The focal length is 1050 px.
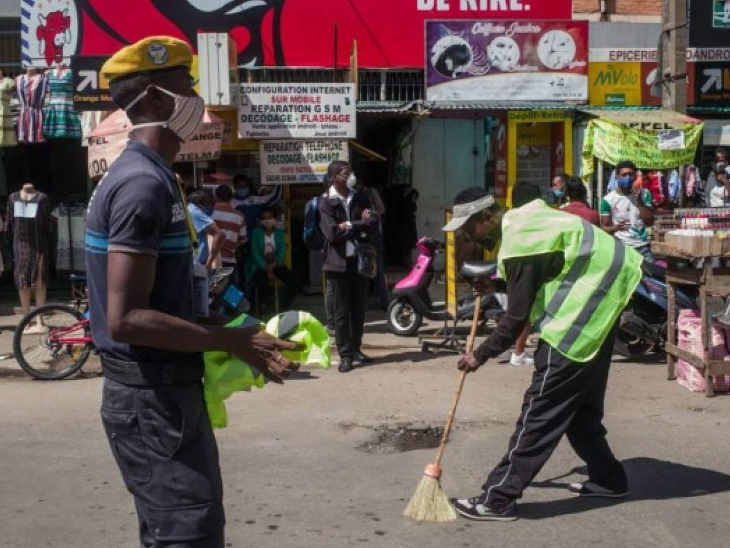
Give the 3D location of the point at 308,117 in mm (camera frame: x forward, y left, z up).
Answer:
(11374, 611, 1703)

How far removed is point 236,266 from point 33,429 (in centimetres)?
439

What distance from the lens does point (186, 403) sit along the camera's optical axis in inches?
117

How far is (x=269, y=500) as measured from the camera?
5.57 metres

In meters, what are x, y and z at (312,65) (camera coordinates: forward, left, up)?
(14.33, 0.72, 2.86)

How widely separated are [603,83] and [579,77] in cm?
126

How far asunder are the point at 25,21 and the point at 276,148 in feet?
14.7

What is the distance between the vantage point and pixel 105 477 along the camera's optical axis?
601cm

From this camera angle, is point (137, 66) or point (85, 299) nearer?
point (137, 66)

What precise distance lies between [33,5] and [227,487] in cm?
990

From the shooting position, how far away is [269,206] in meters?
12.6

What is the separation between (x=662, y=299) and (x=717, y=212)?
1116 mm

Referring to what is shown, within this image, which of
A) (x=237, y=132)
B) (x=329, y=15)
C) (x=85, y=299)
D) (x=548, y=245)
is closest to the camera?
(x=548, y=245)

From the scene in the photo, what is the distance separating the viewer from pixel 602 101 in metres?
14.1

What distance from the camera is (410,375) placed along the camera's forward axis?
901 centimetres

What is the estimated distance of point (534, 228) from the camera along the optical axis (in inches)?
194

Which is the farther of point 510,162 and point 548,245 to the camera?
point 510,162

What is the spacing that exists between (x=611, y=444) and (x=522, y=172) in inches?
309

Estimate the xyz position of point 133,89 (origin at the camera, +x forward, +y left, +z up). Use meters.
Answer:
(3.00, 0.66, 0.53)

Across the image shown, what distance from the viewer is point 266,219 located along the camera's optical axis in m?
12.2

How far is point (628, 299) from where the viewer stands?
511cm

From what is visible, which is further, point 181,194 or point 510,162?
point 510,162

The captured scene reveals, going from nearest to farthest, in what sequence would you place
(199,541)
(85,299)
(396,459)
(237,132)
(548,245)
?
(199,541) → (548,245) → (396,459) → (85,299) → (237,132)
